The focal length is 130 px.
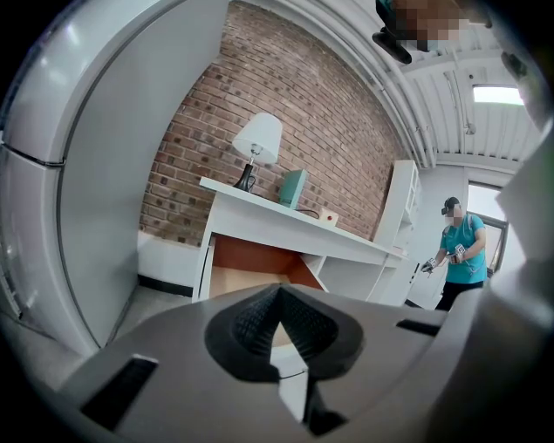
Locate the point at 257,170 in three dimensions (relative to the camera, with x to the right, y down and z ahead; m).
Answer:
(-0.112, -0.299, 0.740)

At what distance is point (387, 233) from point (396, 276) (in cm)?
62.6

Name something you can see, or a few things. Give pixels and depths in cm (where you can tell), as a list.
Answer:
- lamp [258,142]: 43.7 cm
- open drawer [251,260]

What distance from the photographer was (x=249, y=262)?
36.5 centimetres

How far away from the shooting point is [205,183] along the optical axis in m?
0.162

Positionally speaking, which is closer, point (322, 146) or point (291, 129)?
point (291, 129)

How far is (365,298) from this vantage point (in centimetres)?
59.6

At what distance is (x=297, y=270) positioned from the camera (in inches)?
15.37

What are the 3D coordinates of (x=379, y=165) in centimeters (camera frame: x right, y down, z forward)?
(116.3, -63.8, 120.3)

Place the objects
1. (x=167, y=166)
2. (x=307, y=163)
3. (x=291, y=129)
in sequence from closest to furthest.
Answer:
(x=167, y=166) < (x=291, y=129) < (x=307, y=163)

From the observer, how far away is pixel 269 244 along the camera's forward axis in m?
0.280

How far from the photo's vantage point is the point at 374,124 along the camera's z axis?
1.042 m

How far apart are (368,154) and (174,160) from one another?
1.593m

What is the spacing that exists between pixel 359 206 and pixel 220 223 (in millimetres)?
1331

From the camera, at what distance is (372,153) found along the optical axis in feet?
3.659

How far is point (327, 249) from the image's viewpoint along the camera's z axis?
1.173 feet

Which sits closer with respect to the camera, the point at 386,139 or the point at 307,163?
the point at 307,163

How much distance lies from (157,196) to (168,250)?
0.299 m
